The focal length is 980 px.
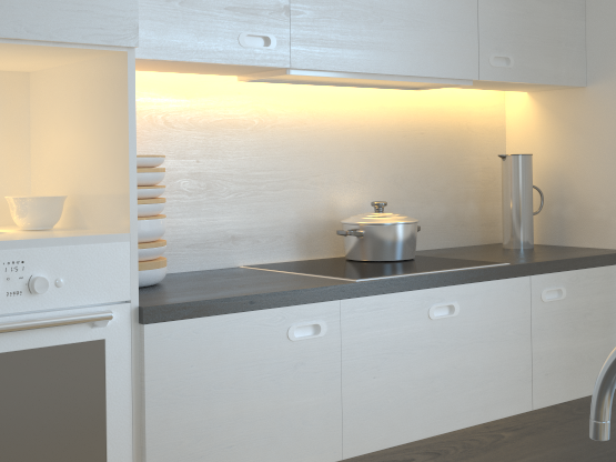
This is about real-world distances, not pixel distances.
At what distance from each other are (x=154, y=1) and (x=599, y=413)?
2029mm

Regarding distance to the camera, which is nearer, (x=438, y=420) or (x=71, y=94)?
(x=71, y=94)

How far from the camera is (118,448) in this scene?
2284 millimetres

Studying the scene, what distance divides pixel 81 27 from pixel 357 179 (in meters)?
1.51

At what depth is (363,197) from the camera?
349cm

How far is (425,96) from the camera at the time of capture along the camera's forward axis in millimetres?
3671

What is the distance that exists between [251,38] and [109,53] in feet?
1.74

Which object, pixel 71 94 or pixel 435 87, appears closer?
pixel 71 94

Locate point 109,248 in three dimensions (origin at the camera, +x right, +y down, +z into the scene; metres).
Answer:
(-0.45, 0.04, 2.25)

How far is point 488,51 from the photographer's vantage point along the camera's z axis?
3.30 m

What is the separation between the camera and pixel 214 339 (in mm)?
2413

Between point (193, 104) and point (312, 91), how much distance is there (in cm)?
48

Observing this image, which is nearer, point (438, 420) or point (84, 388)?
point (84, 388)

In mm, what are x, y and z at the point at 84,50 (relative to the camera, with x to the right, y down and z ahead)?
(-510, -412, 2217)

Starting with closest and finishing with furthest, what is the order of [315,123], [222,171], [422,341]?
1. [422,341]
2. [222,171]
3. [315,123]

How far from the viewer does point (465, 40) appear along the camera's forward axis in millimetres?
3229

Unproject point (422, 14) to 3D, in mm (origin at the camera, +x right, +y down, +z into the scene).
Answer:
(365, -689, 3098)

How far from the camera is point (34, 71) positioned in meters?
2.66

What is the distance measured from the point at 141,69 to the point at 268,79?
45cm

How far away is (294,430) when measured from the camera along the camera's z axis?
8.47 ft

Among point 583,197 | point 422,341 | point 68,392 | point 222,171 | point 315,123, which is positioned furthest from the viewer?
point 583,197

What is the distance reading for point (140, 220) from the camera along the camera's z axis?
8.57ft

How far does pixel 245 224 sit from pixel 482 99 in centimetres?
123
